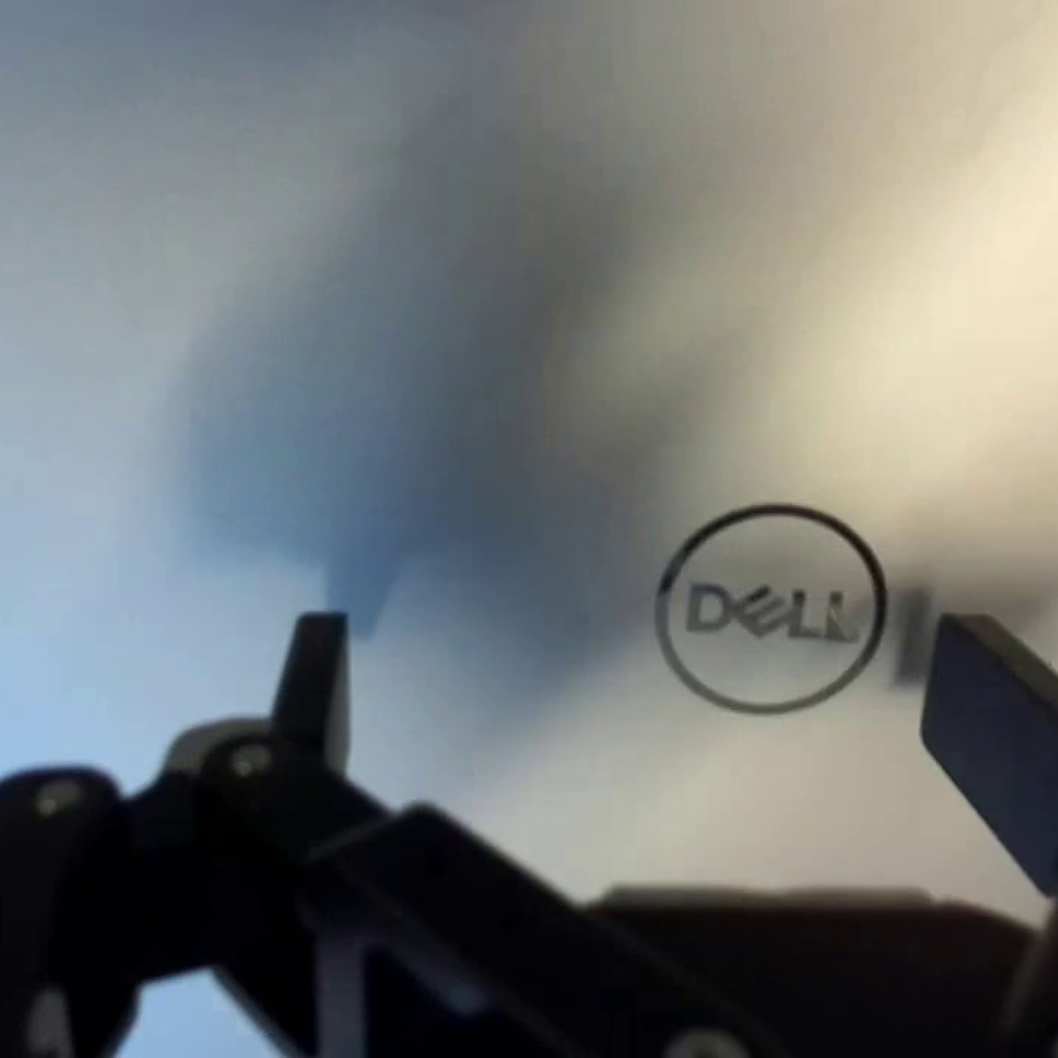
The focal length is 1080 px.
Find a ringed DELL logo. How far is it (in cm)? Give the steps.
Location: (773, 585)
Edges: (654, 609), (888, 609)
Span in pixels = 888 − 654 = 234 px
True span ≈ 3.7 cm
Distance = focal length × true span / span in pixels = 1080 × 3.7 / 234 = 17.1 cm
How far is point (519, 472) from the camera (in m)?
0.169
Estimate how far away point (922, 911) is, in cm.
9.5
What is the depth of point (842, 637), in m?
0.171
